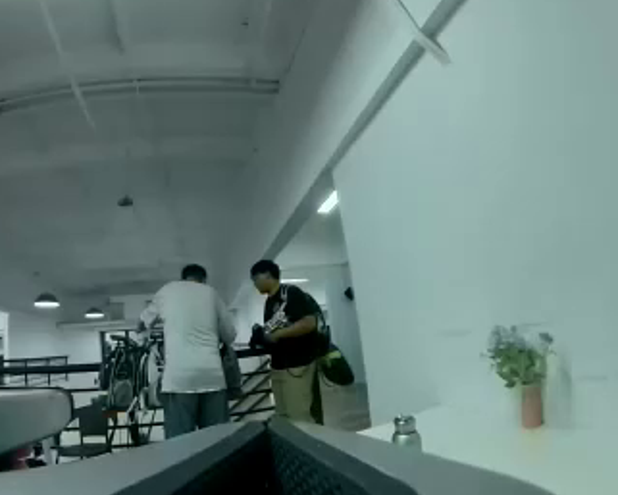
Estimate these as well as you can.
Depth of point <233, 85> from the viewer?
About 259 centimeters
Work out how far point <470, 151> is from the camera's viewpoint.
About 96 centimeters
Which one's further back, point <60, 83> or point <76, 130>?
Point <76, 130>
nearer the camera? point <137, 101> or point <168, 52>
Point <168, 52>
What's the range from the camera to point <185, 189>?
About 420 centimeters
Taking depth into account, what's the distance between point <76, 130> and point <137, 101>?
About 84 centimeters
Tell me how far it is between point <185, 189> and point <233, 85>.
About 210 centimeters
